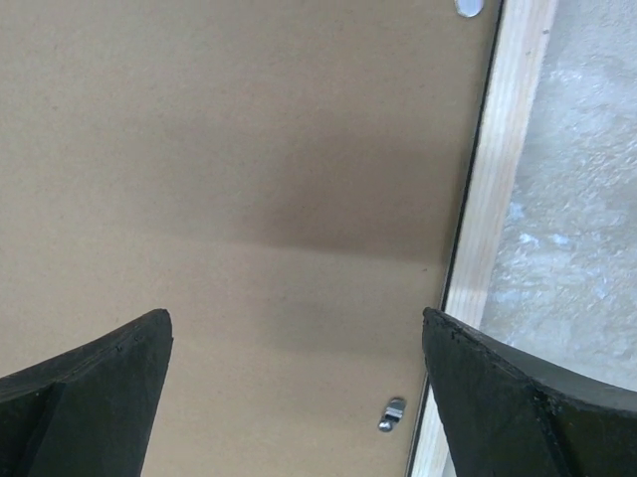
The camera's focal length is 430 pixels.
the point at (286, 79) observed depth	16 centimetres
Euclidean distance the point at (10, 103) to the point at (33, 217)	5 centimetres
camera-to-flat brown backing board at (172, 149) distance	18 centimetres
viewer distance to the mottled beige table at (619, 199)	17 centimetres
sensor-to-point at (342, 301) distance	20 centimetres
distance between the flat brown backing board at (172, 149) and the mottled beige table at (619, 199)	18 centimetres
